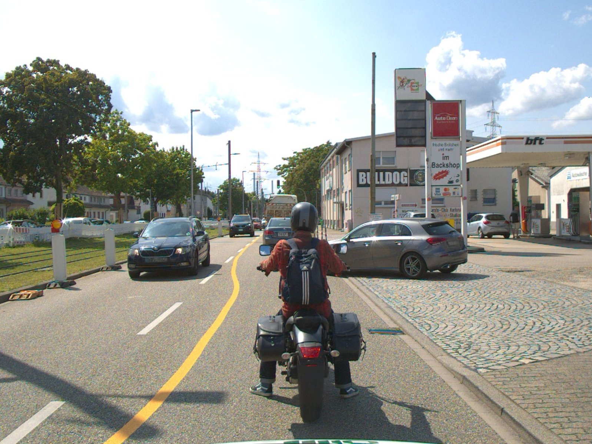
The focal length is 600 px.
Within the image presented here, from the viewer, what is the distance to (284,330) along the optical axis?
4.55 metres

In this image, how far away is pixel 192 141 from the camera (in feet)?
136

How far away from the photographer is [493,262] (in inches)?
721

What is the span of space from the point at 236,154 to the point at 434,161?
46419 mm

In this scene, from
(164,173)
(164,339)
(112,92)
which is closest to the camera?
(164,339)

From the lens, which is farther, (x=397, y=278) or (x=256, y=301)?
(x=397, y=278)

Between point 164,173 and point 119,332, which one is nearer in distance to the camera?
point 119,332

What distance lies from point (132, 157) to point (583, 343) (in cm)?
5394

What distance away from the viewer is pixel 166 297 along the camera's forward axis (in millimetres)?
11793

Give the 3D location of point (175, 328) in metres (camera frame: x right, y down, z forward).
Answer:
(-1.68, 1.42, 8.38)

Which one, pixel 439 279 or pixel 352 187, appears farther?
pixel 352 187

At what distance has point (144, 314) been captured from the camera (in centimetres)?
966

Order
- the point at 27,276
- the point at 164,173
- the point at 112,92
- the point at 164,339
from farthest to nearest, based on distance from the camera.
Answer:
the point at 164,173
the point at 112,92
the point at 27,276
the point at 164,339

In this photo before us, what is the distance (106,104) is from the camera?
1652 inches

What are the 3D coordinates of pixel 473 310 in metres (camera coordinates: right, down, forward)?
(2.80, 1.34, 9.42)

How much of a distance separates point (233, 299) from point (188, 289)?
1.39 metres

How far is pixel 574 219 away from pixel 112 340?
2846cm

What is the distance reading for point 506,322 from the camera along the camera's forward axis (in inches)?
329

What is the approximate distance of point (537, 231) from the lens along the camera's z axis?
35192 millimetres

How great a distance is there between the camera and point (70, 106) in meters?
38.6

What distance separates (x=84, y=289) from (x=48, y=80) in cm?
2872

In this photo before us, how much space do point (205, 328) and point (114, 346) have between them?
5.02ft

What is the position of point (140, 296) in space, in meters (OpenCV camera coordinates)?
(-3.14, 1.42, 12.05)
